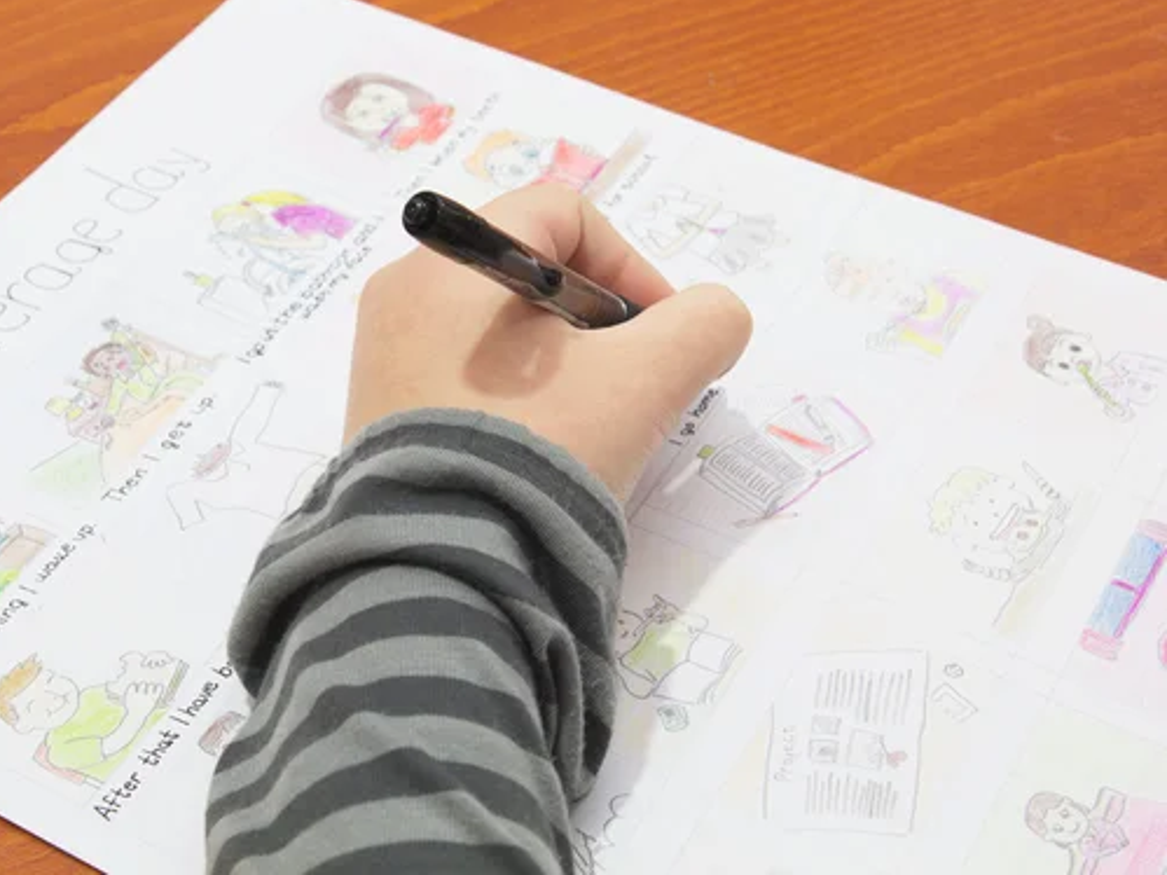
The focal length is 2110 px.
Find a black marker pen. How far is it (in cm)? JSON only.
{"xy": [513, 263], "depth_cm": 47.4}
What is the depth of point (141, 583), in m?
0.513
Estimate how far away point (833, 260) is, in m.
0.564
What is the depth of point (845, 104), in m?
0.602
